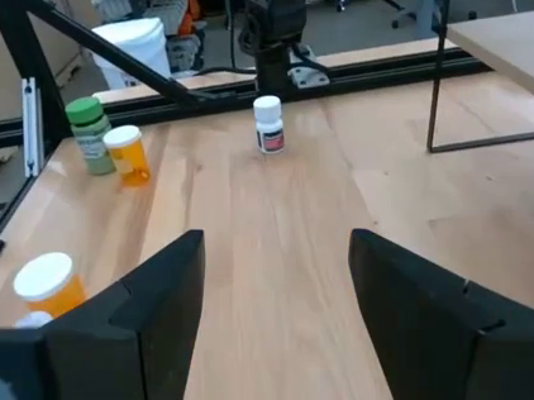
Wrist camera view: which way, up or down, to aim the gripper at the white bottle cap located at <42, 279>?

Down from the camera's view.

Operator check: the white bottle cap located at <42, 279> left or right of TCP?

For the white bottle cap located at <42, 279>, it's left.

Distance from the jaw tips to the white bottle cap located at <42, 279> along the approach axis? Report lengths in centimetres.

16.5 cm.

